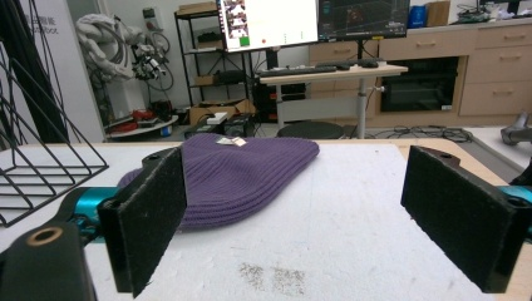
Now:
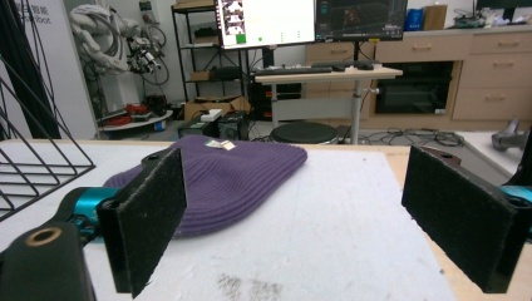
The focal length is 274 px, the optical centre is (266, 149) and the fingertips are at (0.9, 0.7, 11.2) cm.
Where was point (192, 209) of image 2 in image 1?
[210, 201]
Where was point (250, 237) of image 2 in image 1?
[268, 227]
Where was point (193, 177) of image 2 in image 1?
[207, 172]
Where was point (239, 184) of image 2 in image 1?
[253, 178]
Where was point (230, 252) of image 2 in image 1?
[249, 242]
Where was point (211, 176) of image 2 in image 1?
[225, 170]
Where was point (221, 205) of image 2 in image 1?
[237, 197]
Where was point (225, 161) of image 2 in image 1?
[237, 156]
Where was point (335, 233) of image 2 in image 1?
[354, 222]
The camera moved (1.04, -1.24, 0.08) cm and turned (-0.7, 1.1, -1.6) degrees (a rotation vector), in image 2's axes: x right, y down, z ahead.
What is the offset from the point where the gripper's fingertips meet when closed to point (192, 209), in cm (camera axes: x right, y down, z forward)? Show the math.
Same point in image 1: (210, 201)
Lens distortion: small
With the camera's turn undone = (210, 201) rotated by (0.7, -1.1, 1.6) degrees = (203, 196)
Shift in y = 196 - 209 = -13 px
Pixels from centre = 196 - 149 = 47 px
Depth = (focal length * move down - pixels from centre * move ahead) / shift = (274 * (-1.24) - 47 * 0.08) / (-13) = (-339.76 - 3.76) / (-13) = -343.52 / (-13) = 26.4 cm
Right of the camera = (x - centre x) * depth / focal length = (192 - 266) * 26.4 / 274 = -7.1 cm
Down from the camera = (y - centre y) * depth / focal length = (209 - 149) * 26.4 / 274 = 5.8 cm
Offset = (right, down, depth) - fingertips = (-7.1, 5.8, 26.4) - (0.9, 0.7, 11.2) = (-8.0, 5.1, 15.2) cm
Between the fingers? no
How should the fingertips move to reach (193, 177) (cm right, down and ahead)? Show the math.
Same point in image 1: (207, 172)
Lens distortion: small
With the camera's turn undone = (207, 172) rotated by (0.7, -1.1, 1.6) degrees = (201, 167)
Shift in y = 167 - 177 = -10 px
Pixels from centre = 167 - 149 = 18 px
Depth = (focal length * move down - pixels from centre * move ahead) / shift = (274 * (-1.24) - 18 * 0.08) / (-10) = (-339.76 - 1.44) / (-10) = -341.2 / (-10) = 34.1 cm
Right of the camera = (x - centre x) * depth / focal length = (193 - 266) * 34.1 / 274 = -9.1 cm
Down from the camera = (y - centre y) * depth / focal length = (177 - 149) * 34.1 / 274 = 3.5 cm
Offset = (right, down, depth) - fingertips = (-9.1, 3.5, 34.1) - (0.9, 0.7, 11.2) = (-10.0, 2.8, 22.9) cm
Between the fingers? no
